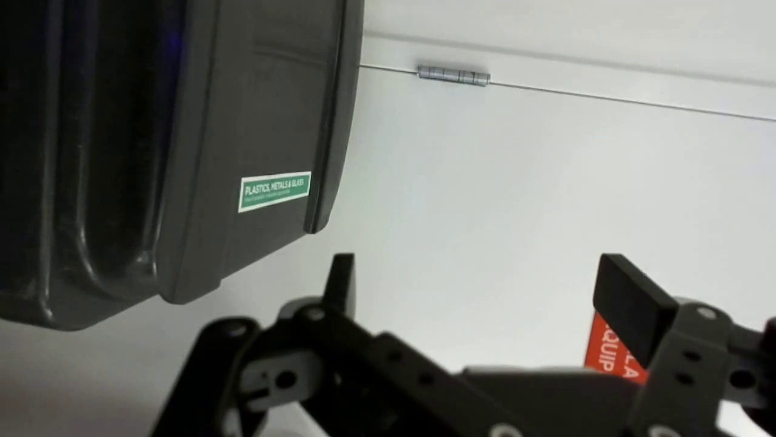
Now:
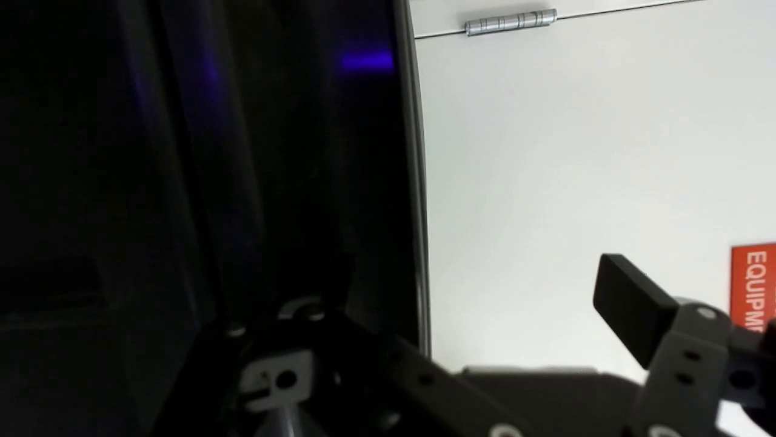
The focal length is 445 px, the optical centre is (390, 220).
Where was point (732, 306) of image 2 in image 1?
[588, 363]
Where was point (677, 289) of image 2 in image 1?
[543, 334]
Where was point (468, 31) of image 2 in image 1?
[418, 73]
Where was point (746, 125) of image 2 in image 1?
[624, 209]
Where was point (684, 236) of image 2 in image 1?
[557, 289]
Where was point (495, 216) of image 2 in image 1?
[407, 229]
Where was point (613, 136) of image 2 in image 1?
[516, 189]
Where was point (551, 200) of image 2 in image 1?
[455, 228]
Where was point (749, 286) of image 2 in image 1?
[603, 348]
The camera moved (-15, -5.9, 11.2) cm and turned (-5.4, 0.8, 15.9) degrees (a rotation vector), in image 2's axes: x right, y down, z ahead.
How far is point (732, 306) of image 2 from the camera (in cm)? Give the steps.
Match in image 1: (588, 363)
Lens distortion: small
With the camera's turn undone = (588, 363) rotated by (5.4, -0.8, -15.9) degrees = (602, 261)
Disparity in x = 602 - 732 = -130 px
Pixels from centre = 602 - 390 = 212 px
Depth = (focal length * move right - pixels from centre * move ahead) / disparity = (445 * (-15) - 212 * 11.2) / (-130) = (-6675 - 2374.4) / (-130) = -9049.4 / (-130) = 69.6 cm
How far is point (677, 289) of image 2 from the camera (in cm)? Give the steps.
Match in image 1: (543, 334)
Lens distortion: small
With the camera's turn undone = (543, 334) rotated by (5.4, -0.8, -15.9) degrees = (553, 246)
Disparity in x = 553 - 677 = -124 px
Pixels from centre = 553 - 390 = 163 px
Depth = (focal length * move right - pixels from centre * move ahead) / disparity = (445 * (-15) - 163 * 11.2) / (-124) = (-6675 - 1825.6) / (-124) = -8500.6 / (-124) = 68.6 cm
